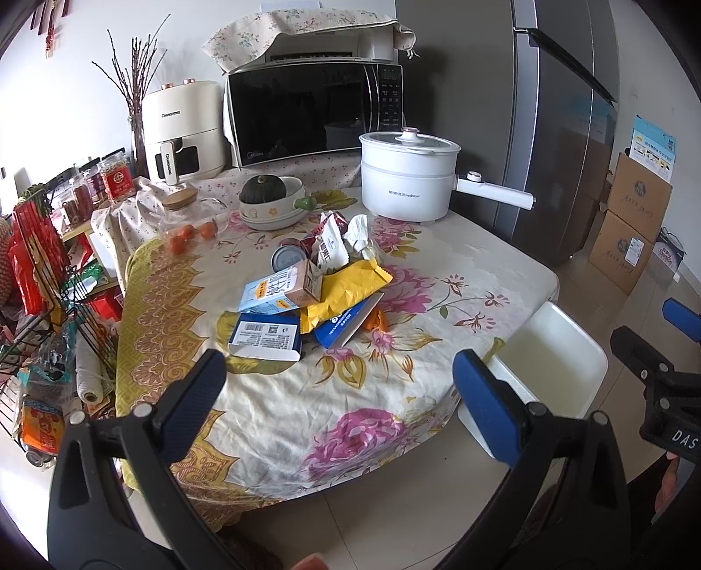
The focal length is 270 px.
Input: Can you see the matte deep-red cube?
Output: No.
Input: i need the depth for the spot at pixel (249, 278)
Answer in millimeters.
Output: About 452 millimetres.
